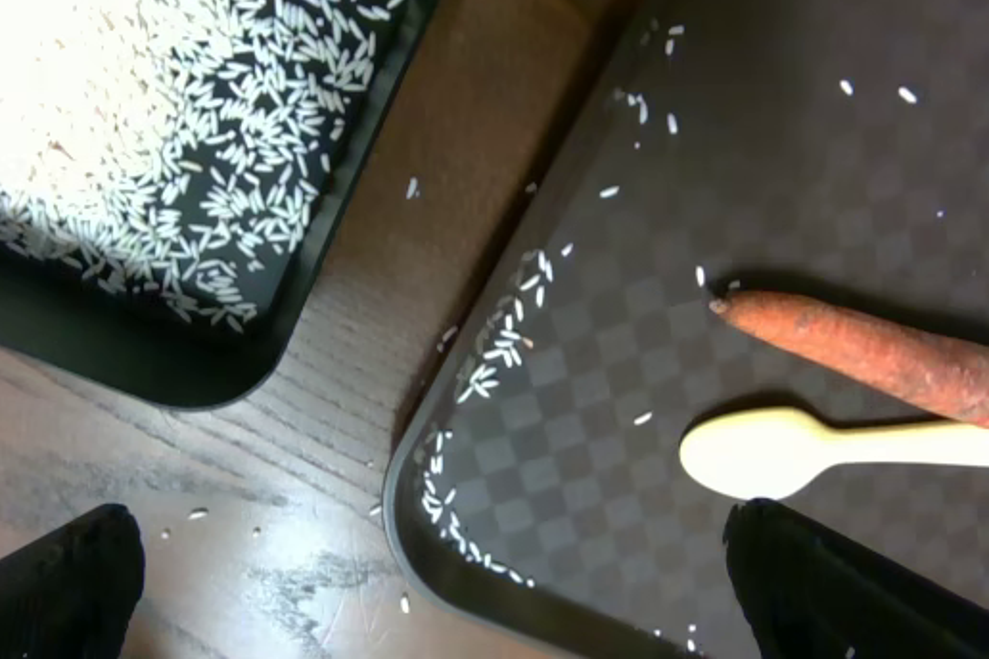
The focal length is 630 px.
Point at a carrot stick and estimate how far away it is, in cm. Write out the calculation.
Position in the image: (965, 380)
Endpoints: (870, 384), (887, 322)
Span in the image = √((887 - 870)² + (384 - 322)²) = 64 px
Physical span ≈ 2.2 cm
Distance from the camera = focal length × physical span / span in the image = 630 × 2.2 / 64 = 21.7 cm
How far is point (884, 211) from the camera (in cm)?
20.4
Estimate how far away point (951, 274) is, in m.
0.211
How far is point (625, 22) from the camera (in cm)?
18.5
